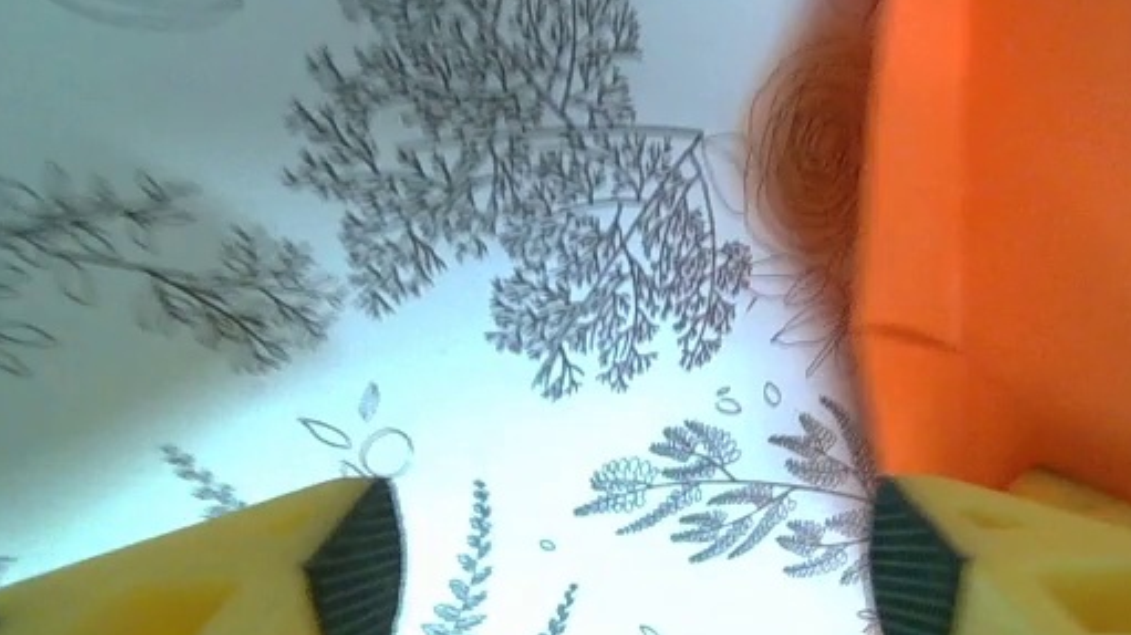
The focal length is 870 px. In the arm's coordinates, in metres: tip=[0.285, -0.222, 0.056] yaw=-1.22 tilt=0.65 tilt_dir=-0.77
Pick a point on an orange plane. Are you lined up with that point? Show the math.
Orange plane: pixel (1076, 158)
Where the gripper would land, going straight down: (478, 394)
Error right in the picture: about 0.095 m
Error up in the picture: about 0.029 m
Picture right, in the arm's axes = (cos(yaw), sin(yaw)) = (cos(-1.22), sin(-1.22)) = (0.344, -0.939)
Picture up, in the arm's axes = (-sin(yaw), cos(yaw)) = (0.939, 0.344)
Move = error right * picture right + error up * picture up = 0.095 * (0.344, -0.939) + 0.029 * (0.939, 0.344) = (0.060, -0.079) m
Target = tip + move = (0.285, -0.222) + (0.060, -0.079) = (0.345, -0.301) m
Length of the move = sqrt(0.060^2 + (-0.079)^2) = 0.099 m
Lined up (within 0.02 m)? 0.099 >= 0.02, so no
